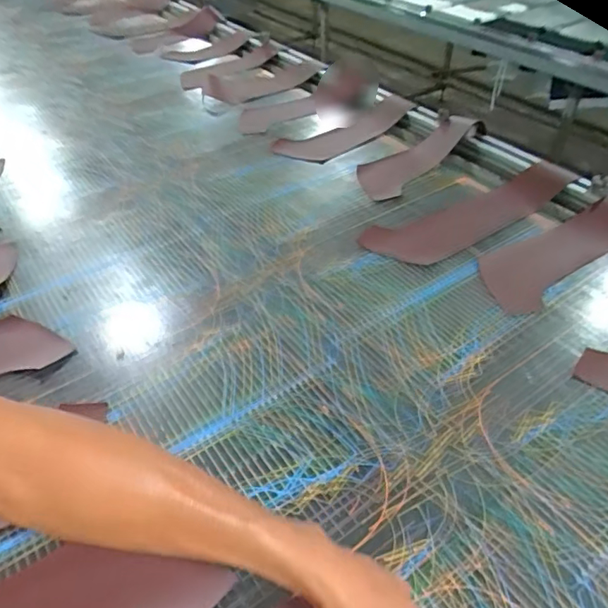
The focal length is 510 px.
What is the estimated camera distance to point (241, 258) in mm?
867

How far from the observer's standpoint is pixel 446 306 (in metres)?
0.77

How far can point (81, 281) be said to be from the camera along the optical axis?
81.9cm

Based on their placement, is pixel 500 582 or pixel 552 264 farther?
pixel 552 264

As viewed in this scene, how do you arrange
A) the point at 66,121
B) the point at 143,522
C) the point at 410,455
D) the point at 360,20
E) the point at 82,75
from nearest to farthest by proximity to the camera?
the point at 143,522 < the point at 410,455 < the point at 66,121 < the point at 82,75 < the point at 360,20

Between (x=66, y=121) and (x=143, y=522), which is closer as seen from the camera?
(x=143, y=522)

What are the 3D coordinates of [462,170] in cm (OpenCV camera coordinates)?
(31.6, -26.7, 102.2)

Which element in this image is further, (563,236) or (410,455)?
(563,236)

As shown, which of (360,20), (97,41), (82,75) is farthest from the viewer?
(360,20)

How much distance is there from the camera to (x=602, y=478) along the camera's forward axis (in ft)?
1.85

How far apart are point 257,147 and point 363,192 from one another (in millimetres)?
278

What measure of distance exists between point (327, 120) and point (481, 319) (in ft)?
2.27

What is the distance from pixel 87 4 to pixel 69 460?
203.9 cm

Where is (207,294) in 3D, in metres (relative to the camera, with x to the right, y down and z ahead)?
(-0.150, -0.015, 0.796)

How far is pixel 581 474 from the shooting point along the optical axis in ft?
1.88

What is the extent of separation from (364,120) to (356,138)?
71 millimetres

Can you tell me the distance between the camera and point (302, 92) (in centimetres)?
131.5

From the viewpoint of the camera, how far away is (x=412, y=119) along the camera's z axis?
3.841ft

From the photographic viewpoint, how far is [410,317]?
0.76 m

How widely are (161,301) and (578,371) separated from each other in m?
0.60

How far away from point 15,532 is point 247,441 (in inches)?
10.19

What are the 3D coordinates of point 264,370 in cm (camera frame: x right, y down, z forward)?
(-5.4, 9.1, 69.7)

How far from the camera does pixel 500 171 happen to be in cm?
100.5
